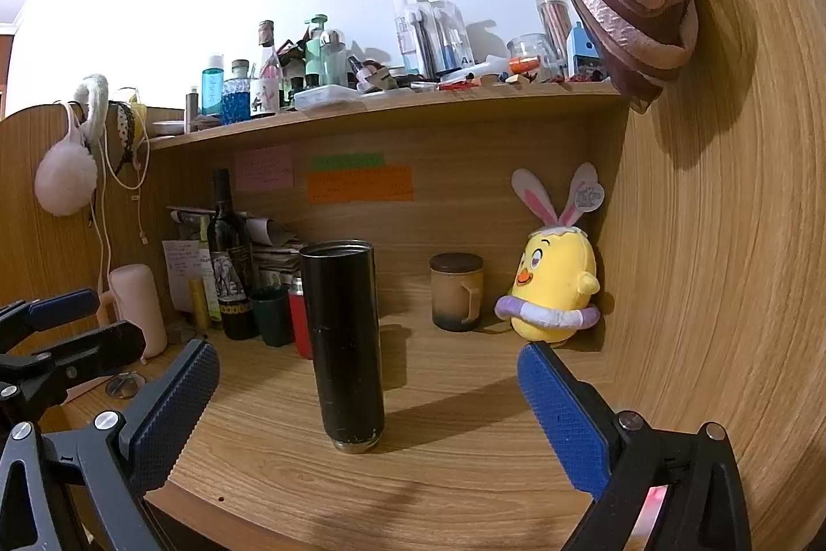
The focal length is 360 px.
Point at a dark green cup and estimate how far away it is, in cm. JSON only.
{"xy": [269, 300], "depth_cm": 53.2}
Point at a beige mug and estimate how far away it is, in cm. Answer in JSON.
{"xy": [454, 274], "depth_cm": 54.2}
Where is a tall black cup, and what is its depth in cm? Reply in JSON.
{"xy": [339, 282], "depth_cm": 27.5}
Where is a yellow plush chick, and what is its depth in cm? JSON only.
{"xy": [557, 272], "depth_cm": 43.9}
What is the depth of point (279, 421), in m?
0.371
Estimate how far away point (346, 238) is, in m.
0.691
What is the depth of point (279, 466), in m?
0.298
